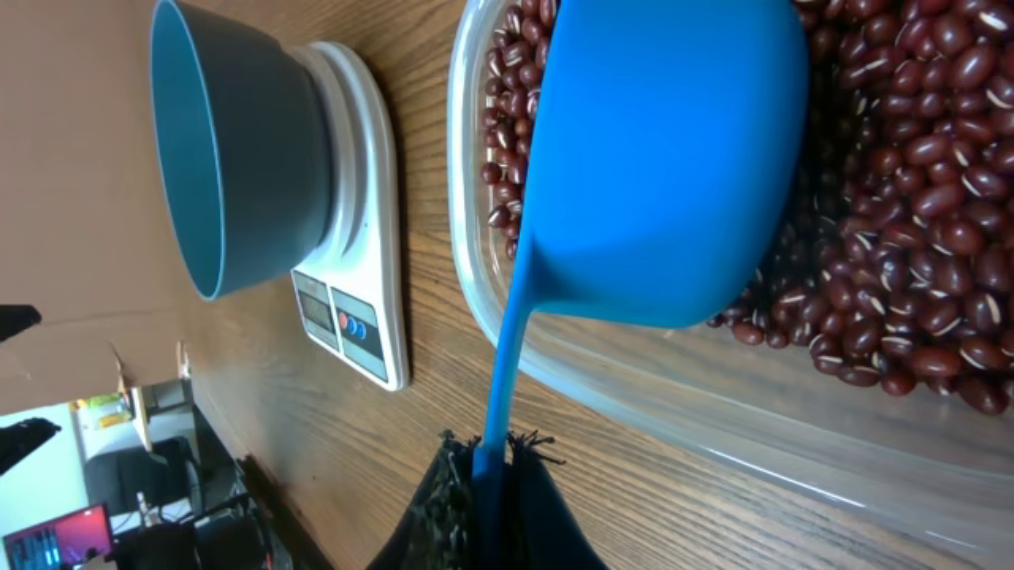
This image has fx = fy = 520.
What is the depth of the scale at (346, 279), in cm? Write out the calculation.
Real size ≈ 21.6 cm
Edges: (333, 43), (352, 366)
Apparent size = √((352 − 333)² + (366 − 43)²) = 324 px
Distance = focal length × real size ÷ apparent size = 520 × 21.6 ÷ 324 = 34.7 cm
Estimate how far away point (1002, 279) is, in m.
0.093
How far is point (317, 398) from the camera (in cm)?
48.8
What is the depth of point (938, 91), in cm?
10.0
